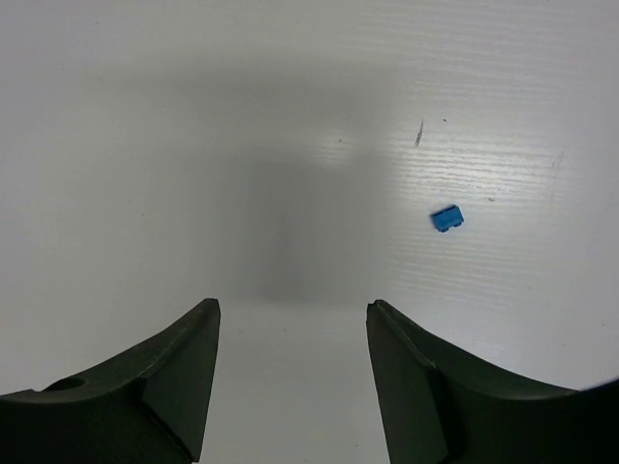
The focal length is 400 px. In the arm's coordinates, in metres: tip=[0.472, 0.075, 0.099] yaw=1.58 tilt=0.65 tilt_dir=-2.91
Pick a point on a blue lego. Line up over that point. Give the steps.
Blue lego: at (448, 218)
Spot straight below the gripper: (322, 243)
Offset right in the picture ≈ 0.075 m
Offset up in the picture ≈ 0.019 m
Picture right, in the arm's axes = (cos(yaw), sin(yaw)) = (cos(1.58), sin(1.58)) = (-0.009, 1.000)
Picture up, in the arm's axes = (-sin(yaw), cos(yaw)) = (-1.000, -0.009)
Move = offset right × picture right + offset up × picture up = 0.075 × (-0.009, 1.000) + 0.019 × (-1.000, -0.009) = (-0.020, 0.075) m
Target = tip + move = (0.472, 0.075) + (-0.020, 0.075) = (0.452, 0.150) m
Length of the move = √((-0.020)² + 0.075²) = 0.078 m
Lined up before moving (within 0.02 m)? 0.078 ≥ 0.02, so no
